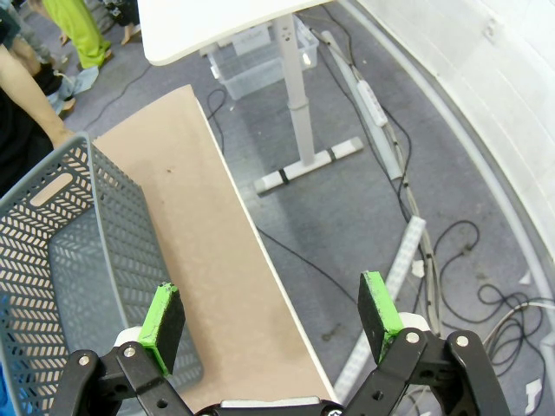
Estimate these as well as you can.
Pixel column 94, row 165 vs pixel column 495, row 126, which is nearer the lens? -> Pixel column 94, row 165 is nearer.
Any idea how far pixel column 510, row 276 is from pixel column 183, row 133? Round it. -> Approximately 136 cm.
camera to pixel column 183, row 133 distance pls
Round it. -> Close to 42 cm.
please estimate depth for pixel column 125, row 310
Round it. -> Estimated at 22 cm.
Tell me how far into the scene pixel column 94, row 47 sits, measured from the camera. Round it. -> About 174 cm from the camera.
I want to know how far pixel column 94, row 47 is from pixel column 495, row 126. Round it. -> roughly 247 cm
